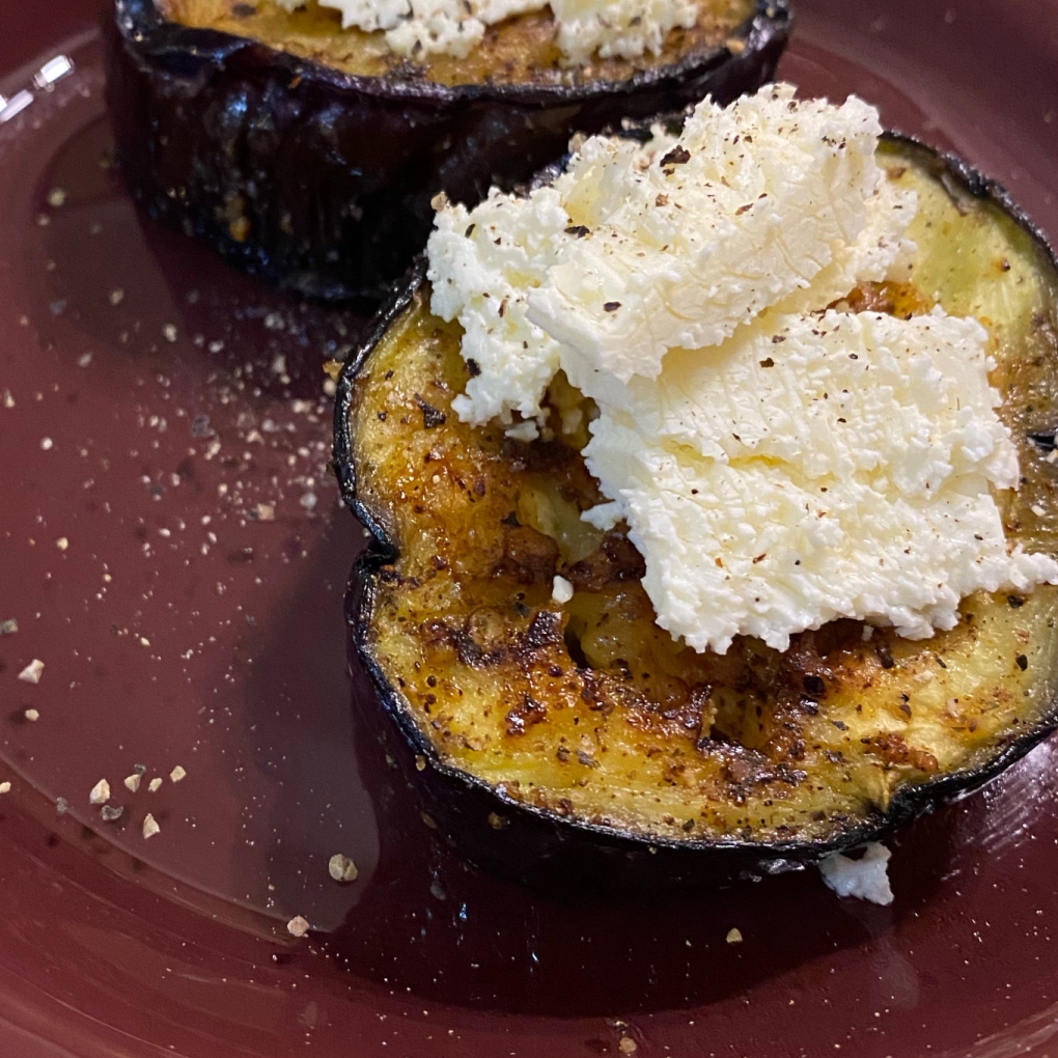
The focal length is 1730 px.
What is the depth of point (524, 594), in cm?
14.9
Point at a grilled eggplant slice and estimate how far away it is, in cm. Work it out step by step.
Location: (364, 110)
Edge pixels: (115, 116), (787, 10)
Apparent size = √((787 - 115)² + (116 - 10)²) = 680 px
Actual size ≈ 7.5 cm
Depth = focal length × actual size / apparent size = 1730 × 7.5 / 680 = 19.1 cm
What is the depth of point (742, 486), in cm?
14.1
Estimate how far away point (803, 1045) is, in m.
0.144
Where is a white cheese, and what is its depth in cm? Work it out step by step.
Location: (746, 371)
Edge pixels: (553, 178), (964, 595)
Apparent size = √((964 - 553)² + (595 - 178)²) = 585 px
Actual size ≈ 4.9 cm
Depth = focal length × actual size / apparent size = 1730 × 4.9 / 585 = 14.5 cm
